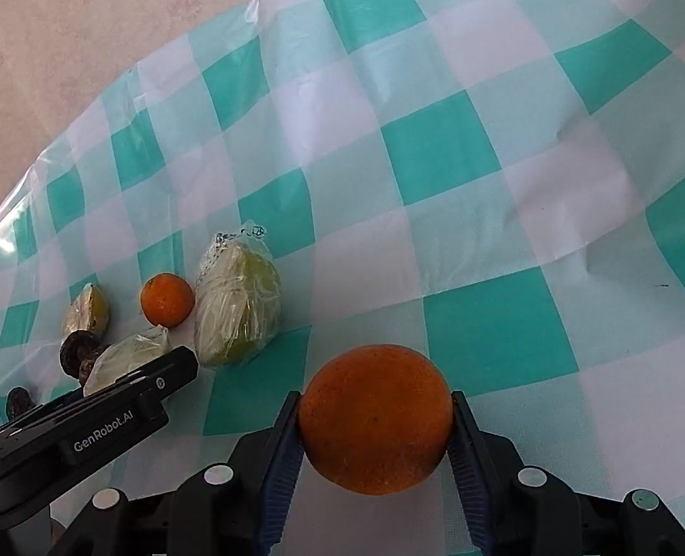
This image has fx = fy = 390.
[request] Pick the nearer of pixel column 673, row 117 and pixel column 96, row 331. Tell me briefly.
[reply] Pixel column 673, row 117, it seems.
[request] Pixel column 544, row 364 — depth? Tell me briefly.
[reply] 5.1 in.
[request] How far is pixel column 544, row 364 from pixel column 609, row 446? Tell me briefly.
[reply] My estimate is 1.6 in.
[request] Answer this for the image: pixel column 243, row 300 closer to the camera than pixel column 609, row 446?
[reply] no
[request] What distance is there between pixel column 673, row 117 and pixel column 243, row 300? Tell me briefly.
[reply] My estimate is 8.0 in.
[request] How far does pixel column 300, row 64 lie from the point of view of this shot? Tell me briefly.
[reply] It's about 9.2 in away.
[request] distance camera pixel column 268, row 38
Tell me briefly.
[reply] Estimated at 9.3 in.
